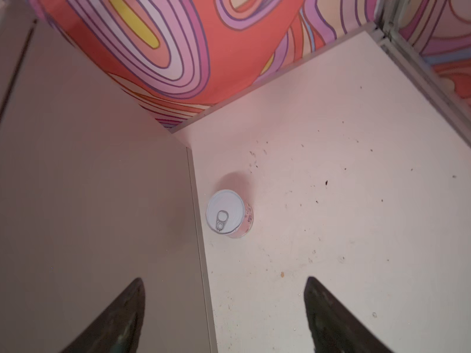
For alignment with the pink can @ <227, 212>, is a left correction of the hand required? no
How far away along the pointing direction is the pink can @ <227, 212> from the gripper fingertips? Roughly 8.7 inches.
